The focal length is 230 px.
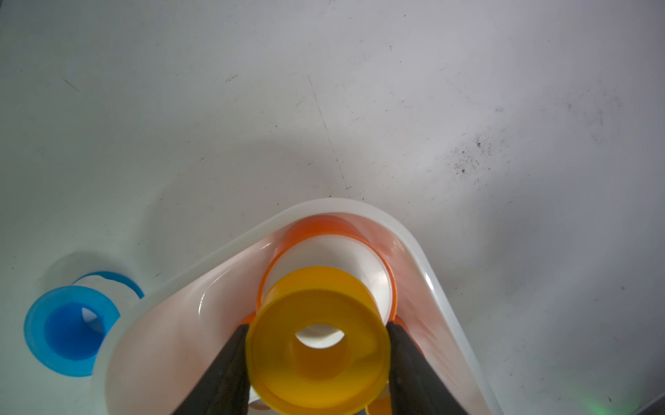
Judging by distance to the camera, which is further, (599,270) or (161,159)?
(599,270)

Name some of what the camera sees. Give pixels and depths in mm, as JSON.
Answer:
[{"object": "yellow roll", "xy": [316, 381], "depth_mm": 94}, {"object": "blue-and-white roll", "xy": [68, 330], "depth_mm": 146}]

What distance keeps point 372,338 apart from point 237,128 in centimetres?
14.1

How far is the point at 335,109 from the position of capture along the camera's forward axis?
6.32 inches

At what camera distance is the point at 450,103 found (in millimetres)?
168

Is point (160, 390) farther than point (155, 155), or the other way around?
point (155, 155)

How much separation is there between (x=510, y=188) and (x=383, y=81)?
124 millimetres

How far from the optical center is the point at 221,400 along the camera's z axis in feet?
0.215

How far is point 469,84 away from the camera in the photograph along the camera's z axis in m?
0.167

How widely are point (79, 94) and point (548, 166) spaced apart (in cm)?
33.1

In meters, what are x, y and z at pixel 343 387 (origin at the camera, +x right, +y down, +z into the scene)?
(0.006, 0.069, 0.094)

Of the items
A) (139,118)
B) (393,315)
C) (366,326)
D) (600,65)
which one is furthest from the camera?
(600,65)

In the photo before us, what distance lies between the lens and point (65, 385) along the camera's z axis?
163 millimetres

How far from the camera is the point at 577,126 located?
0.587 feet

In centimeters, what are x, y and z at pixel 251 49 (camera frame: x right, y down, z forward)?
(-5.1, -9.5, 15.2)

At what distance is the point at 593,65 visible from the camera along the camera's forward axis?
0.574ft

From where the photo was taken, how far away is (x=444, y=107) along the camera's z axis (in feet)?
0.549

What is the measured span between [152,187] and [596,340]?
1.224 ft
